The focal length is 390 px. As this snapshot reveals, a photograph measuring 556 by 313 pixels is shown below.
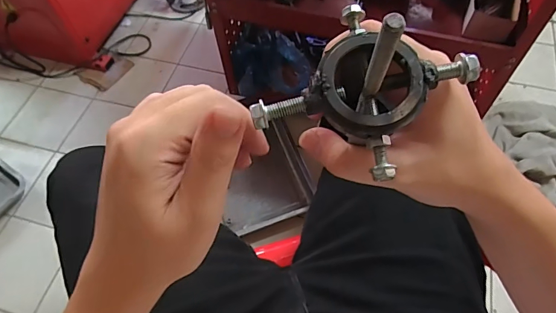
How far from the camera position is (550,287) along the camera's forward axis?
0.250m

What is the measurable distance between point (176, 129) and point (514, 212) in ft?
0.616

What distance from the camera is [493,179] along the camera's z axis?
0.210 metres

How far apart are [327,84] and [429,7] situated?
826 mm

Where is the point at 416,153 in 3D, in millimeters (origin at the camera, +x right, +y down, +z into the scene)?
(69, -2, 196)

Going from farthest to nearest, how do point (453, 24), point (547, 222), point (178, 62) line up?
point (178, 62) → point (453, 24) → point (547, 222)

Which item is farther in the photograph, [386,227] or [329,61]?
[386,227]

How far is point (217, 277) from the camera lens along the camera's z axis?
0.431 metres

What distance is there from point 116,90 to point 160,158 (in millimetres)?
1132

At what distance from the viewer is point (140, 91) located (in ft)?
3.928

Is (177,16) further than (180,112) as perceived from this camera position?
Yes

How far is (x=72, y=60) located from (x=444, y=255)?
3.958 ft

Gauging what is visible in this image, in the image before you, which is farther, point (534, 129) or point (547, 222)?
point (534, 129)

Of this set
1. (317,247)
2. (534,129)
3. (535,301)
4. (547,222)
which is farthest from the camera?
(534,129)

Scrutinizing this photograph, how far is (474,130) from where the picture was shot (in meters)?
0.200

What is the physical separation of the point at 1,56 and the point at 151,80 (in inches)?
19.89

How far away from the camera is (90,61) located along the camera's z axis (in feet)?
3.968

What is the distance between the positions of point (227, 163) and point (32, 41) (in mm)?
1247

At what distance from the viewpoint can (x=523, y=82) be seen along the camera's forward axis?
44.93 inches

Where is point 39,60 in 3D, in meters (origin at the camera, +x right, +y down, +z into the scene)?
(-0.733, -0.298, 1.203)

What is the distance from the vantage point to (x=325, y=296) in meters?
0.416

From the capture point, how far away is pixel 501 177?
8.42 inches

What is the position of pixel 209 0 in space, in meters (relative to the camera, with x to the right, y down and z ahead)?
(-0.150, -0.340, 0.835)
